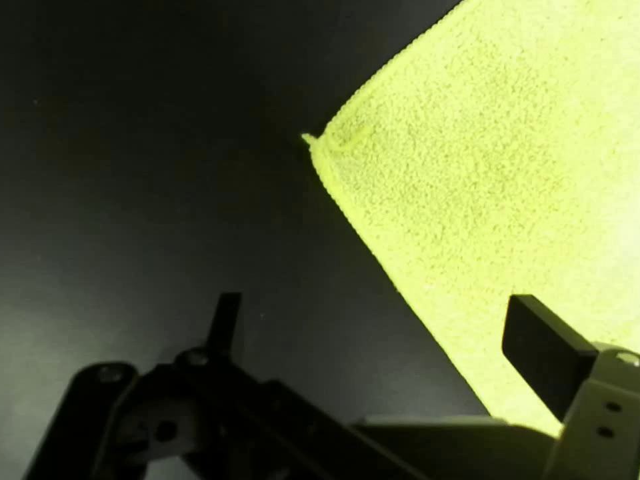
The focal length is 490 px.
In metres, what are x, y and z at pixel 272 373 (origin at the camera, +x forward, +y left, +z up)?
(0.229, 0.023, -0.063)

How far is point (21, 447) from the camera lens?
216 mm

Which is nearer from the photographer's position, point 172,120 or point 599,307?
point 172,120

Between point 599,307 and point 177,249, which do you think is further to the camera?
point 599,307

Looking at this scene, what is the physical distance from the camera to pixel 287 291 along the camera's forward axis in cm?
22.3

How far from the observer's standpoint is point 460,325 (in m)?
0.24

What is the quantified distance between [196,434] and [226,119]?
13.2cm

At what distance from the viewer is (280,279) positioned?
221 millimetres

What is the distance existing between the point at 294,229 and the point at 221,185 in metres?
0.04

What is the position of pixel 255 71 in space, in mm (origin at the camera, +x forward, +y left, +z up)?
(202, 27, 70)

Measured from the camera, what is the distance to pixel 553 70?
22.4 centimetres

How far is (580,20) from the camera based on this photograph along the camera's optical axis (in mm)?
221

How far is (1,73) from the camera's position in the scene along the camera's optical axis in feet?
0.60

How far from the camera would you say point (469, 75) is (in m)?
0.22

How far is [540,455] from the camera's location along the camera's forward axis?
90mm

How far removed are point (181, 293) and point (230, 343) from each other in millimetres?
98

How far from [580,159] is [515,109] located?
0.04 metres

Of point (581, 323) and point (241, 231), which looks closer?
point (241, 231)

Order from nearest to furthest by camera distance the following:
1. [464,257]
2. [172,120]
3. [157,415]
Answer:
[157,415]
[172,120]
[464,257]

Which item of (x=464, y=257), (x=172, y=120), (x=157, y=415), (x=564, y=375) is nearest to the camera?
(x=157, y=415)

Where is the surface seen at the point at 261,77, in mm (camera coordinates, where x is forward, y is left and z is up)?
(203, 25, 68)

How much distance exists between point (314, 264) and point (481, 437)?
5.30 inches
